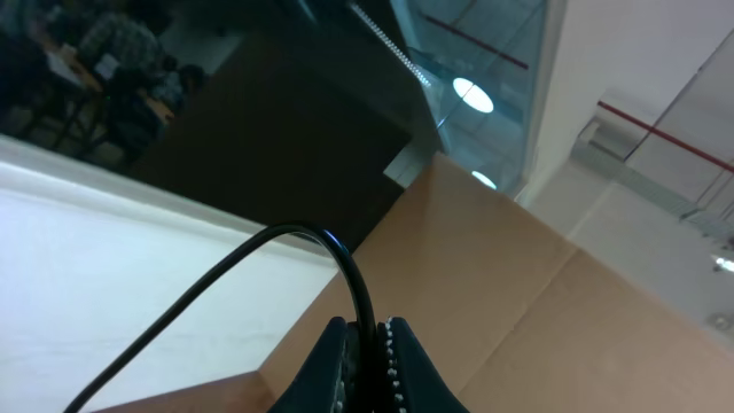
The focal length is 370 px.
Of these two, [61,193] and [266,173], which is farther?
[266,173]

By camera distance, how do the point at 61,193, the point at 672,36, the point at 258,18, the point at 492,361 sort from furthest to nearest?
1. the point at 672,36
2. the point at 492,361
3. the point at 258,18
4. the point at 61,193

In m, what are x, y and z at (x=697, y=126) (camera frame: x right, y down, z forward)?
(2.224, -0.544, 2.500)

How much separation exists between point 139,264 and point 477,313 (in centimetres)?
69.5

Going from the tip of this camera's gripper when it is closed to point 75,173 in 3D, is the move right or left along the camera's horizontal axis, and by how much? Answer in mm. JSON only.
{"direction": "left", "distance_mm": 298}

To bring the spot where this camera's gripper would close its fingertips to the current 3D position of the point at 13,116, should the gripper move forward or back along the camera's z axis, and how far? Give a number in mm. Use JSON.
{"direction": "forward", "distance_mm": 274}

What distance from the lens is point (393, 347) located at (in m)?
0.076

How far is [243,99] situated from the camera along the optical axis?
1.793 feet

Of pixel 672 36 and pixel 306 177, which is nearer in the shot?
pixel 306 177

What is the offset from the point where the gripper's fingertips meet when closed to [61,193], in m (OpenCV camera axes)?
(-0.302, -0.047, 0.266)

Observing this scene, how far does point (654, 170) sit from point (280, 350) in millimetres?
3220

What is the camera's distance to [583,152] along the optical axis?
3248 millimetres

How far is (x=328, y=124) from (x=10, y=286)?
0.508m

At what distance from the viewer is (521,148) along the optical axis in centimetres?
199.6

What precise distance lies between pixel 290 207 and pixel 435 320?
436 millimetres

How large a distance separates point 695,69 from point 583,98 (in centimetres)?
69.7

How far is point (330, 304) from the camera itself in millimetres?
981

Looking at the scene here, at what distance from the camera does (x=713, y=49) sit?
1996 mm

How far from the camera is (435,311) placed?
89.7cm

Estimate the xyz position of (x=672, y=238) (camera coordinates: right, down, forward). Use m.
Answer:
(2.475, 0.254, 3.014)

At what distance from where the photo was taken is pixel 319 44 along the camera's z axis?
593mm

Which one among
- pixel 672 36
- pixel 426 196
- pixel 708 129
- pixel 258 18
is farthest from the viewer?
pixel 708 129

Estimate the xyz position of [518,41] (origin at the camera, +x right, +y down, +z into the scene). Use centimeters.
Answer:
(50.1, -55.5, 124.4)

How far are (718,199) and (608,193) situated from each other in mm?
707

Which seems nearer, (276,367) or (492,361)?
(492,361)

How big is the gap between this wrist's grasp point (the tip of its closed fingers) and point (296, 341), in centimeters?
96.9

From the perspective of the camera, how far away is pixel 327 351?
74 mm
